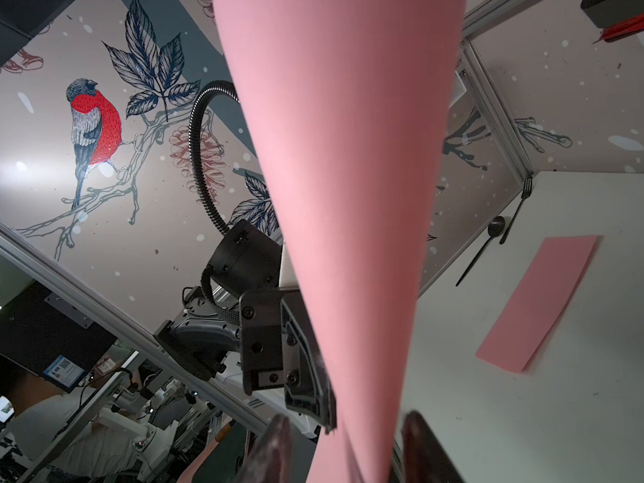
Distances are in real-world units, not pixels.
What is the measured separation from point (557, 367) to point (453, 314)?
0.785ft

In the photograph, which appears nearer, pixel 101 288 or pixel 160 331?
pixel 160 331

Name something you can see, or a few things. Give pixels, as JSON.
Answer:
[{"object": "paper", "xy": [349, 215]}]

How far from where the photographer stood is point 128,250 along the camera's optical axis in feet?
2.400

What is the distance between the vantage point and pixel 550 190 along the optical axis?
0.744 meters

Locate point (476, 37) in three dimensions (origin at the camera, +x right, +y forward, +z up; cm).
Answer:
(37.8, 74.1, 46.0)

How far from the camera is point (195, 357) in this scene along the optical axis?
48.2cm

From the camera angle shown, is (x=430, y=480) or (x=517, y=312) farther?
(x=517, y=312)

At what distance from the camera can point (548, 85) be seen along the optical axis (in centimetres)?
68.0

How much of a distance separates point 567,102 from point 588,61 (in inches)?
3.84

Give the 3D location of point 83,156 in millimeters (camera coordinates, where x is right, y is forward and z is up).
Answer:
(-487, 679, 162)

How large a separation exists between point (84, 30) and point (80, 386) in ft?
2.546

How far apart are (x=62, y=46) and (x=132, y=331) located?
55.3cm

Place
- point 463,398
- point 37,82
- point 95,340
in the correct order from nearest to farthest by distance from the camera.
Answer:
point 463,398
point 37,82
point 95,340

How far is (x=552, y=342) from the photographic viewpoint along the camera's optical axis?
0.495 m

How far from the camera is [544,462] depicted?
39.5cm

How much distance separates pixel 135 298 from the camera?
0.753m

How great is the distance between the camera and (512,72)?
73.4 cm
